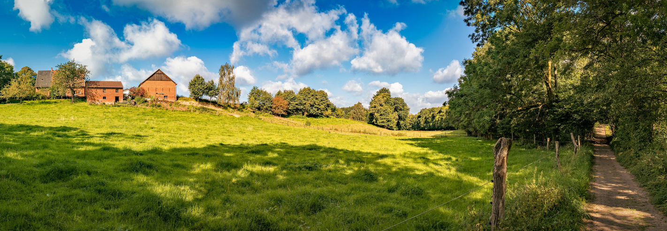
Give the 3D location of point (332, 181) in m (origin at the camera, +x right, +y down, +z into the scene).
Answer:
(-0.06, 2.69, 9.88)

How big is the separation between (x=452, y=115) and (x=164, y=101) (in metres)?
56.9

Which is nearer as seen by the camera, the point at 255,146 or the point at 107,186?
the point at 107,186

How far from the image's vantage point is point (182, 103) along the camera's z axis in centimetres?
5632

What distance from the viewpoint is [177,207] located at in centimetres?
617

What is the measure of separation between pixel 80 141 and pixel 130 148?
3118 millimetres

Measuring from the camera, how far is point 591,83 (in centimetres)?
1432

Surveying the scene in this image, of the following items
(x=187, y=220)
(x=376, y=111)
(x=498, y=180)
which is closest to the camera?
(x=498, y=180)

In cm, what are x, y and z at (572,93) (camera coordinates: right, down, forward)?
(1967, -178, 2002)

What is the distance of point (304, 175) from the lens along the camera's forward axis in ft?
33.8

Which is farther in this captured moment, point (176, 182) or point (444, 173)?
point (444, 173)

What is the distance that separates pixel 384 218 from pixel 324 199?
76.4 inches

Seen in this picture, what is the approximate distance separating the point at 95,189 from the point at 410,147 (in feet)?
68.3

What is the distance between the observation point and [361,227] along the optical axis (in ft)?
19.2

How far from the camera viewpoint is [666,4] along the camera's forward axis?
27.7 ft

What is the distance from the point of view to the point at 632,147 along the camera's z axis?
45.8 ft

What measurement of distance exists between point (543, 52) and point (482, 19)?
637 cm

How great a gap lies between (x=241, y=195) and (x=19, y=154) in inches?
386

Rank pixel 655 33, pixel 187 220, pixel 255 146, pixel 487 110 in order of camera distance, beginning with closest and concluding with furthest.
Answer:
pixel 187 220, pixel 655 33, pixel 255 146, pixel 487 110

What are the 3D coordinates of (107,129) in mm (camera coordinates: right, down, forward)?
(-17228, 1074, 18271)

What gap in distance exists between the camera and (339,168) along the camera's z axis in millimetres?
12039

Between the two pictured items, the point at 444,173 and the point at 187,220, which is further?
the point at 444,173

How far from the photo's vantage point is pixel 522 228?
4.99 metres
